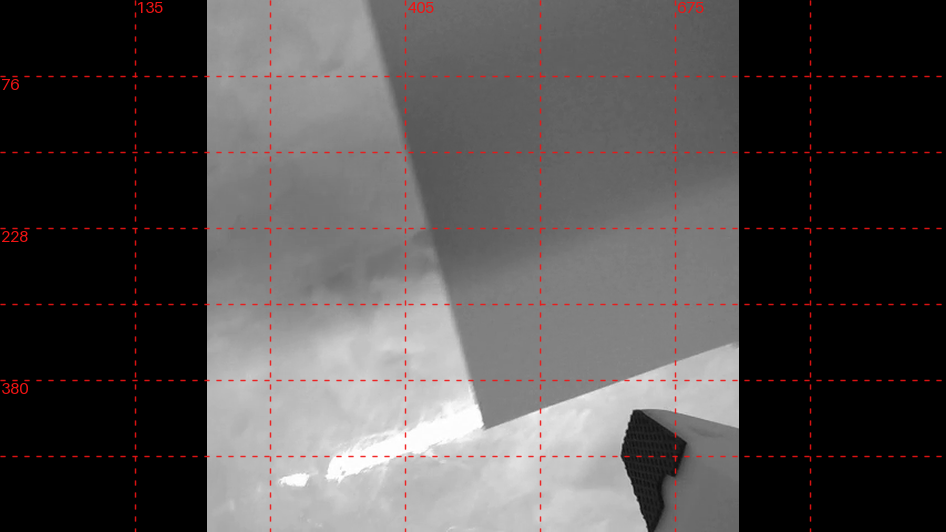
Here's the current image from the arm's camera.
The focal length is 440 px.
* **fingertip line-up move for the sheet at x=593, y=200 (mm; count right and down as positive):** (+71, -22)
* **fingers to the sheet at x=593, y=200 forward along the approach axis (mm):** 96
